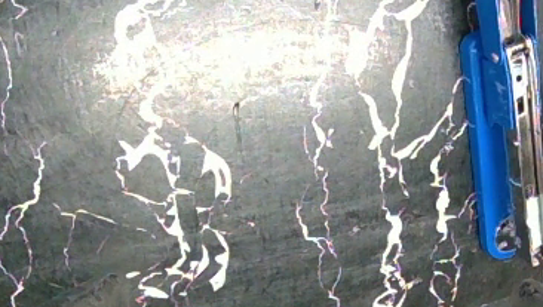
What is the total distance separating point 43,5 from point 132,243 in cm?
11.4

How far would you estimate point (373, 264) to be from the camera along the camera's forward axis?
0.371 meters

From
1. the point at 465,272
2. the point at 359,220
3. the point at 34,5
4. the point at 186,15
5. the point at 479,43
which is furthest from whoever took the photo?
the point at 465,272

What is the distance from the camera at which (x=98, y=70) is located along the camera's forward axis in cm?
27.6

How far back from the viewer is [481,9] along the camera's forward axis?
0.313 meters

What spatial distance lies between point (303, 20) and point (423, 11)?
64 millimetres

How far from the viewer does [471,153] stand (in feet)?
1.199

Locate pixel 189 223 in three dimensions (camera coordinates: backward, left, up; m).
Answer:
(-0.317, 0.040, -0.035)

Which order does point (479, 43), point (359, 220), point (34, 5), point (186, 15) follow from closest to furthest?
point (34, 5)
point (186, 15)
point (479, 43)
point (359, 220)

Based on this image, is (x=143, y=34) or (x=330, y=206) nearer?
(x=143, y=34)

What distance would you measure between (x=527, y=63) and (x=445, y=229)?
0.112 meters

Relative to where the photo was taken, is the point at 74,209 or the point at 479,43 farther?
the point at 479,43

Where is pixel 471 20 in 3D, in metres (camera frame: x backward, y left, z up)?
(-0.332, -0.104, 0.069)

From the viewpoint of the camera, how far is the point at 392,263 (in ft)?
1.232

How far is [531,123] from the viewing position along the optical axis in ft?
1.101

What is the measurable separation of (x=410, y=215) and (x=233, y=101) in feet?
0.431

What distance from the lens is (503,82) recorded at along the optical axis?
12.75 inches

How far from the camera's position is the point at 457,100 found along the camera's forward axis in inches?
13.71

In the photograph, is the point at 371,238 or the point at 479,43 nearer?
the point at 479,43

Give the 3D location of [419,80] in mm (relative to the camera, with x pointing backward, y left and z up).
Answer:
(-334, -77, 37)

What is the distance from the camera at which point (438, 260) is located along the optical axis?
38.9 cm

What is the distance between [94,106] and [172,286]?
10.2 centimetres
